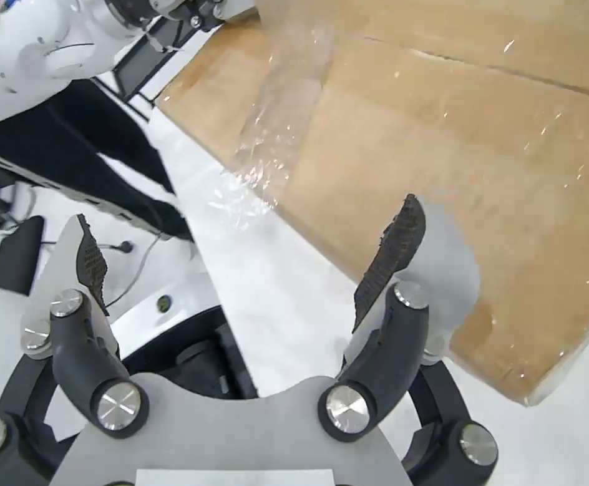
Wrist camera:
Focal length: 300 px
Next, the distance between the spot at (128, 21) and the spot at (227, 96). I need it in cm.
about 15.2 cm
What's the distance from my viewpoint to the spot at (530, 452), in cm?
about 22.6 cm
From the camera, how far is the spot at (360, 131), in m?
about 0.177 m
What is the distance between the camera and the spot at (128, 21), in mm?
about 246 mm
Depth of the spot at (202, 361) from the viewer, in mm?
about 813 mm
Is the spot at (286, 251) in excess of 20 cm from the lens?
yes
